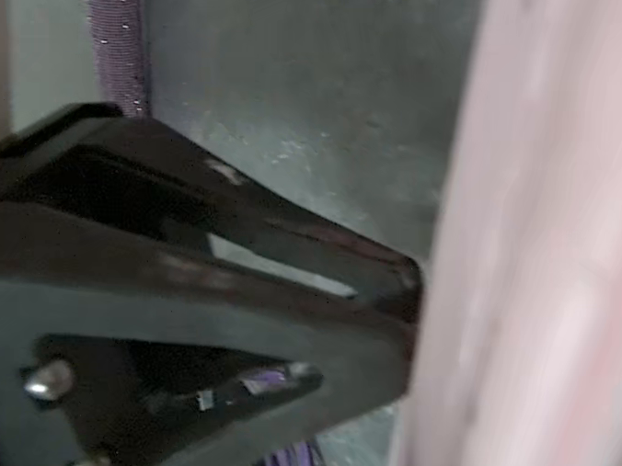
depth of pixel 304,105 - 24 cm.
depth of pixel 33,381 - 11 cm.
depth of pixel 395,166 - 18 cm.
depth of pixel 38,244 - 12 cm.
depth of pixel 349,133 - 21 cm.
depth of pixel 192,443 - 13 cm.
